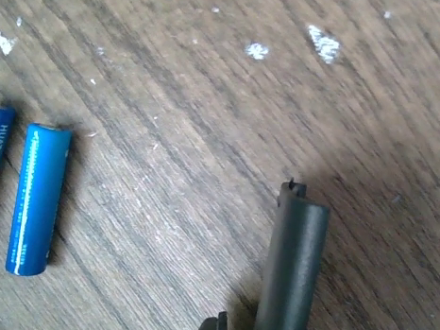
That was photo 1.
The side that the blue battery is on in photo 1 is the left.
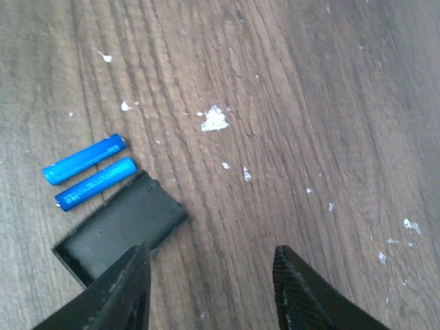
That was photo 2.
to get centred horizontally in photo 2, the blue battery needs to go right.
